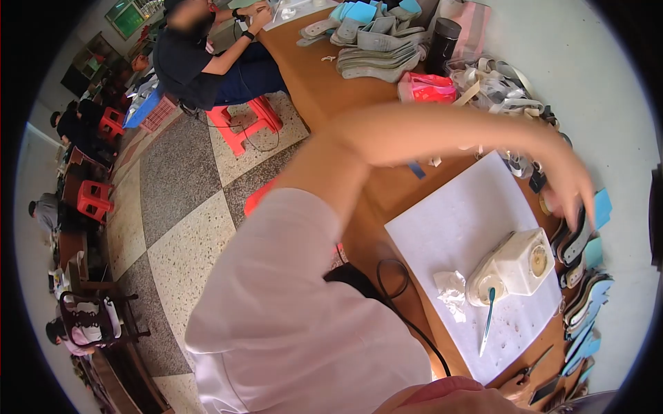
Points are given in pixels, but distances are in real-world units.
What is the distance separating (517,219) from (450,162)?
0.229 metres

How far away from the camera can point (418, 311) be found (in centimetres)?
46.7

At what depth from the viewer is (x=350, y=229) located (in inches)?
19.96

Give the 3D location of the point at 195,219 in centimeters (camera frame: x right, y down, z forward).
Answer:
(-98.7, 2.8, 119.9)

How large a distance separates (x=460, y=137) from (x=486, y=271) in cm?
31.4

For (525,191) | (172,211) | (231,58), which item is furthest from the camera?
(172,211)

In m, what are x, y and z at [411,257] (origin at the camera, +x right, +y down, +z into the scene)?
(0.137, 0.083, 0.394)

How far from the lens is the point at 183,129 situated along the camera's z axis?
4.426 ft

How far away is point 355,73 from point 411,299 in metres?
0.590

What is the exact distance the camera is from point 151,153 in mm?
1308

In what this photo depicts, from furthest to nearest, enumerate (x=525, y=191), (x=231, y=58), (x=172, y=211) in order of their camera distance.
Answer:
(x=172, y=211) > (x=231, y=58) > (x=525, y=191)

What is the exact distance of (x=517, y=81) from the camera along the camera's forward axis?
0.348 metres

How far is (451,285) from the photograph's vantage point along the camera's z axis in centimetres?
36.6

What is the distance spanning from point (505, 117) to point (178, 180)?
6.231ft

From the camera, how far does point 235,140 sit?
3.807 ft

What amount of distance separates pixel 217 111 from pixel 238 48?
1.225ft

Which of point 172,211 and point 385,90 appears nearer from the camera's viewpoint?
point 385,90

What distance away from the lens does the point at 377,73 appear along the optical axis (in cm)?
44.1

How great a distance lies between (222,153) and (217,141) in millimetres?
146

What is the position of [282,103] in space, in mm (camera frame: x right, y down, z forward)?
(-411, -790, 1305)

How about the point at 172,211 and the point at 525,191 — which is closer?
the point at 525,191

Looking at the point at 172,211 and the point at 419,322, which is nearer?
the point at 419,322

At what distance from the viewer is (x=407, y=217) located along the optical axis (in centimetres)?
41.3
